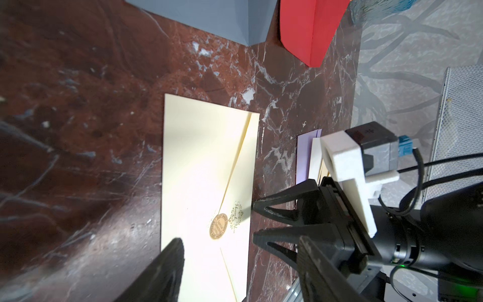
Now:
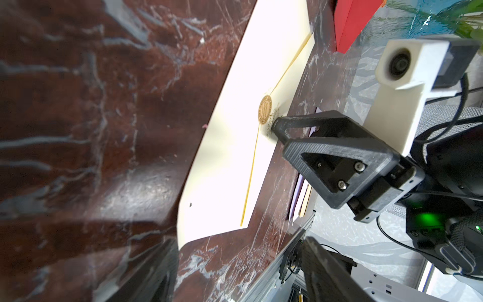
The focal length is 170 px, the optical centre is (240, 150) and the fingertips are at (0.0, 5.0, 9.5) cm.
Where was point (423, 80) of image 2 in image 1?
[351, 177]
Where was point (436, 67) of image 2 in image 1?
[359, 165]
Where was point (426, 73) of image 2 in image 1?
[350, 172]
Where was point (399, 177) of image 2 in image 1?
[359, 263]
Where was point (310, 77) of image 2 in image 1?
[272, 126]
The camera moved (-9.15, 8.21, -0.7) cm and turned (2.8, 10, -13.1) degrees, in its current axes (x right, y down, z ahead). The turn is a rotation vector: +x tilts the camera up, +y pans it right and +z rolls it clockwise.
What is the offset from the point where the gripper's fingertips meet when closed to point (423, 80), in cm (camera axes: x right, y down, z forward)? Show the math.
In image 1: (351, 177)
Lens distortion: small
Corrected for the turn = (351, 177) rotated by (-2.8, -10, 13.1) degrees = (305, 202)
Disparity in y = 202 - 80 = 122 px
Pixels from centre = 202 - 150 = 52 px
Depth = (focal length * move down - pixels from centre * move ahead) / disparity = (170 * 8.21 - 52 * (-0.7)) / 122 = (1395.7 - (-36.4)) / 122 = 1432.1 / 122 = 11.7 cm
Right of the camera: about 12.7 cm
Down from the camera: about -4.5 cm
Offset = (right, down, depth) - fingertips = (12.7, -4.5, 11.7) - (0.0, 5.0, 9.5) = (12.7, -9.5, 2.2) cm
Between the fingers? no
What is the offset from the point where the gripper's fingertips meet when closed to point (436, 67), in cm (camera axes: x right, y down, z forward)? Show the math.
In image 1: (359, 165)
Lens distortion: small
Corrected for the turn = (359, 165) rotated by (-2.8, -10, 13.1) degrees = (314, 193)
Disparity in y = 193 - 67 = 126 px
Pixels from centre = 193 - 150 = 43 px
Depth = (focal length * move down - pixels from centre * move ahead) / disparity = (170 * 8.21 - 43 * (-0.7)) / 126 = (1395.7 - (-30.1)) / 126 = 1425.8 / 126 = 11.3 cm
Right of the camera: about 13.1 cm
Down from the camera: about -5.2 cm
Offset = (right, down, depth) - fingertips = (13.1, -5.2, 11.3) - (0.0, 5.0, 9.5) = (13.1, -10.2, 1.8) cm
Between the fingers? no
